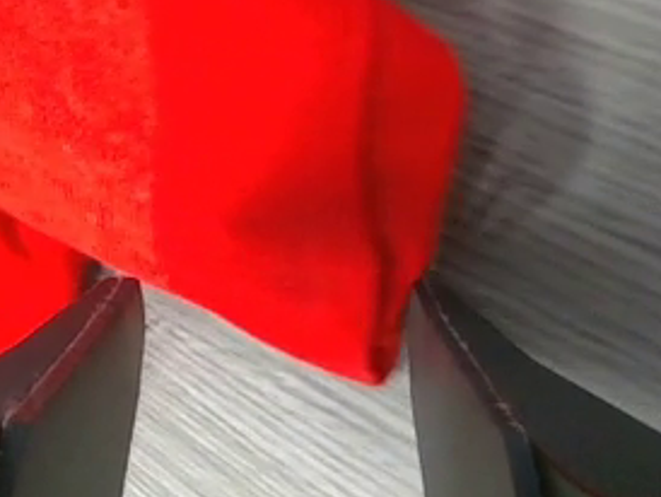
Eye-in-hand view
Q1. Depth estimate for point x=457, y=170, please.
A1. That's 0.143 metres.

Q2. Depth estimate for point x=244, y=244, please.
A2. That's 0.136 metres.

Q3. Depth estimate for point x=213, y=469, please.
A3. That's 0.201 metres.

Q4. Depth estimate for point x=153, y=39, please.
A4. That's 0.125 metres.

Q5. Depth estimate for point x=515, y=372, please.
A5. That's 0.106 metres.

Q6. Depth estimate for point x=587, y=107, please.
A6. That's 0.128 metres.

